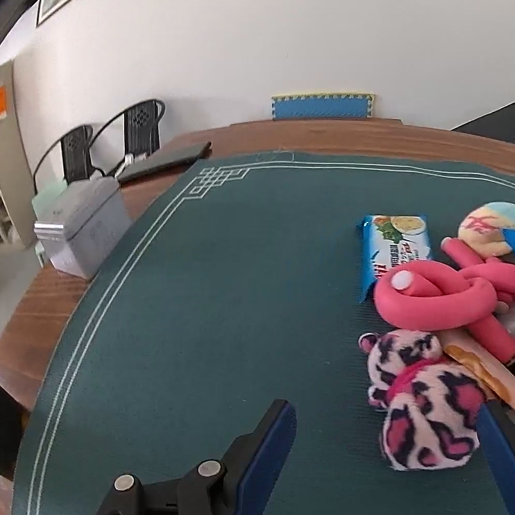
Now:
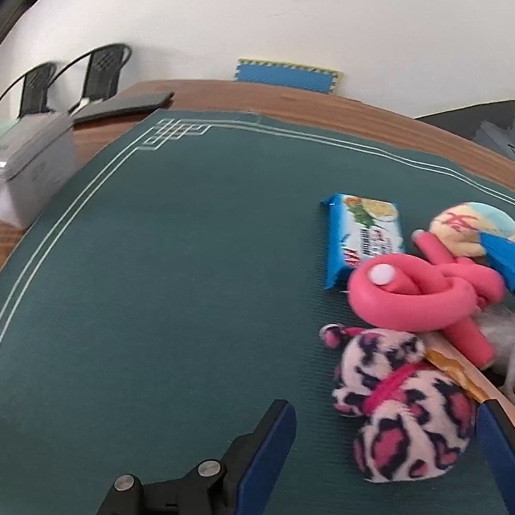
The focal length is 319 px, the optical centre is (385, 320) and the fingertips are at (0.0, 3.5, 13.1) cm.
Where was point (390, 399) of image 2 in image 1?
[402, 392]
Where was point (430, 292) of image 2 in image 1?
[450, 292]
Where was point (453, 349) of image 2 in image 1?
[476, 344]
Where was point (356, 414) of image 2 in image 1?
[384, 409]
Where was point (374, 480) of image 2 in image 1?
[395, 468]
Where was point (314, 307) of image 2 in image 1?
[351, 320]
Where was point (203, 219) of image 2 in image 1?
[248, 254]
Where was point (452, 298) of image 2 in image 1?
[470, 296]
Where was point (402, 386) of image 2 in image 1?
[413, 379]
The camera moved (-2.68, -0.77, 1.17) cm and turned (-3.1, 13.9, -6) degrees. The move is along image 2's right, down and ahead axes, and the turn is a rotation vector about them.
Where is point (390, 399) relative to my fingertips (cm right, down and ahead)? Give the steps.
In image 1: (402, 392)
Lens distortion: small
Corrected for the turn = (402, 392) rotated by (3.1, -13.9, 6) degrees = (317, 373)
Disparity in x = 317 - 390 = -73 px
Pixels from centre = 317 - 385 = -68 px
Depth = (focal length * move right - pixels from centre * move ahead) / disparity = (319 * (-2.68) - (-68) * 1.17) / (-73) = (-854.92 - (-79.56)) / (-73) = -775.36 / (-73) = 10.6 cm
Right of the camera = (x - centre x) * depth / focal length = (390 - 385) * 10.6 / 319 = 0.2 cm
Down from the camera = (y - centre y) * depth / focal length = (399 - 320) * 10.6 / 319 = 2.6 cm
From the fingertips = (right, down, depth) - fingertips = (0.2, 2.6, 10.6) - (0.0, 3.5, 13.1) = (0.2, -0.9, -2.5) cm
If I closed now, would that point be between the fingertips? maybe
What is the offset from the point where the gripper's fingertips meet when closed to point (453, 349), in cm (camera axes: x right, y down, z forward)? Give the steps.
In image 1: (476, 344)
Lens distortion: small
Corrected for the turn = (476, 344) rotated by (3.1, -13.9, 6) degrees = (394, 331)
Disparity in x = 394 - 453 = -59 px
Pixels from centre = 394 - 385 = 9 px
Depth = (focal length * move right - pixels from centre * move ahead) / disparity = (319 * (-2.68) - 9 * 1.17) / (-59) = (-854.92 - 10.53) / (-59) = -865.45 / (-59) = 14.7 cm
Right of the camera = (x - centre x) * depth / focal length = (453 - 385) * 14.7 / 319 = 3.1 cm
Down from the camera = (y - centre y) * depth / focal length = (349 - 320) * 14.7 / 319 = 1.3 cm
From the fingertips = (right, down, depth) - fingertips = (3.1, 1.3, 14.7) - (0.0, 3.5, 13.1) = (3.1, -2.2, 1.6) cm
If I closed now, would that point be between the fingertips? no
